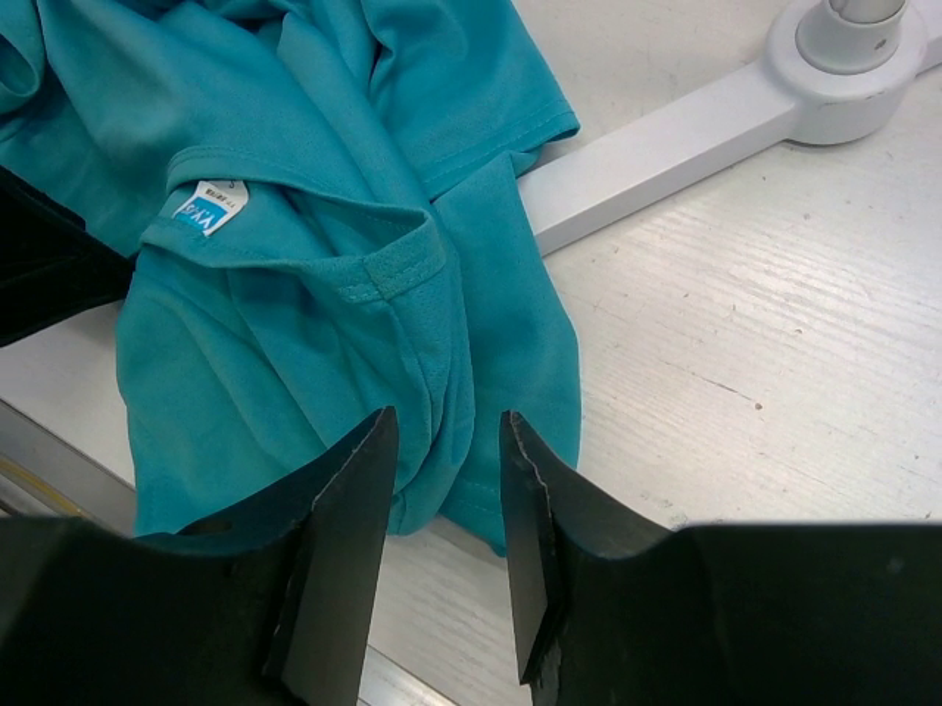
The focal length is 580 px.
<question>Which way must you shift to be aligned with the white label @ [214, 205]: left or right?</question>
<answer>Left.</answer>
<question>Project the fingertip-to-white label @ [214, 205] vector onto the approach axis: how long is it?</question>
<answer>10.4 centimetres.</answer>
